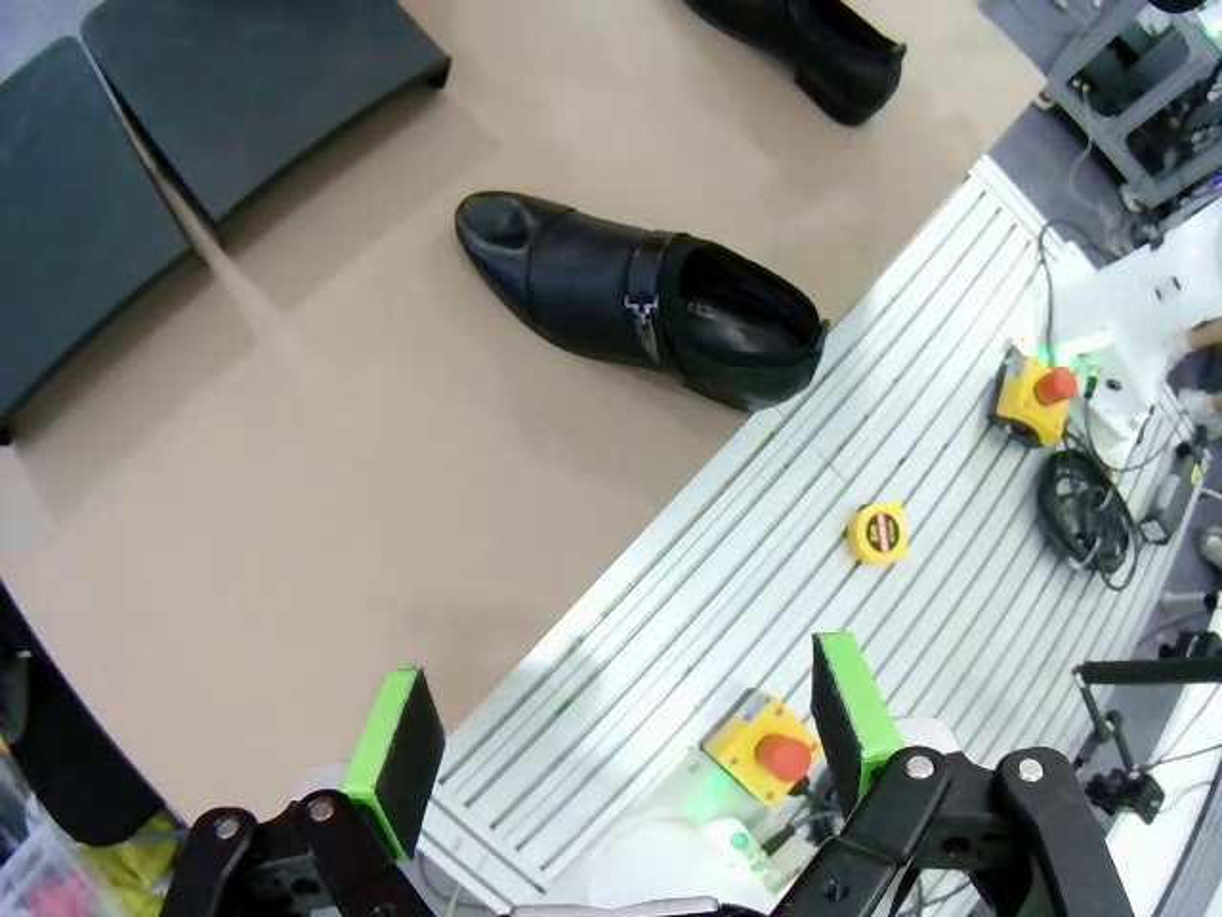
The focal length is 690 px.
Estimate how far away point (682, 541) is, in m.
0.632
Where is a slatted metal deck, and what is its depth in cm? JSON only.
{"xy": [974, 629], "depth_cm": 67.5}
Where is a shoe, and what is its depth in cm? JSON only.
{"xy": [673, 304], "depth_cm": 42.4}
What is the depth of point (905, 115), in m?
0.606
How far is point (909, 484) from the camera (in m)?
0.687
